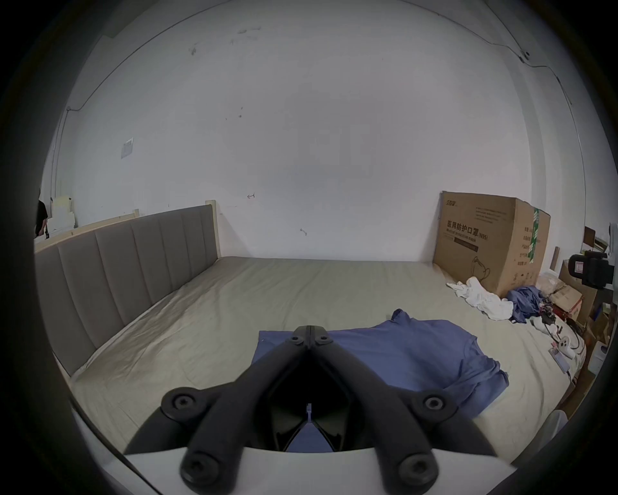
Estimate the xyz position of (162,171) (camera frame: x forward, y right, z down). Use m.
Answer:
(1.052, -1.162, -0.605)

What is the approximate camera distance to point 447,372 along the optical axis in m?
0.31

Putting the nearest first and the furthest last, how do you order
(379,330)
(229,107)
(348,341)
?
(348,341) → (379,330) → (229,107)

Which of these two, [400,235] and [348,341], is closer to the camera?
[348,341]

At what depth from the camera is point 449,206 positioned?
923 mm

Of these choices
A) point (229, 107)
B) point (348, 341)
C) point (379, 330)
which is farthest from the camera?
point (229, 107)

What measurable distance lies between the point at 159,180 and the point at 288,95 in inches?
45.90

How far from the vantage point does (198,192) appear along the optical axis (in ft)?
3.58

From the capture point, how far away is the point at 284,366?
0.225 ft

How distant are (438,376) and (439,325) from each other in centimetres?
23.2

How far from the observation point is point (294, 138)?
0.97 m

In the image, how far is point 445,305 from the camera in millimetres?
601

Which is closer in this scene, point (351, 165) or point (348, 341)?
point (348, 341)

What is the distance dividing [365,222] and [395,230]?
0.21m

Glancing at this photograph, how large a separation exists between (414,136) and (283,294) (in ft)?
3.97

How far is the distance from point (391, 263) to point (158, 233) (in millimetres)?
1259

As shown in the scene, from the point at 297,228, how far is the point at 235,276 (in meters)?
0.47

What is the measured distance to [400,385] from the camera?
0.31 m

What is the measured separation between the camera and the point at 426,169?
962 millimetres

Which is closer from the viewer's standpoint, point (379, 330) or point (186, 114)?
point (379, 330)

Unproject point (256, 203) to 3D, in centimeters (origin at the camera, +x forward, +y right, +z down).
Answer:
(109.8, -33.4, -28.1)

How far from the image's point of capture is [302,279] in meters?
0.87

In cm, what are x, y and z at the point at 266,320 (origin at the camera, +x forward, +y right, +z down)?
(56.1, -14.3, 23.8)
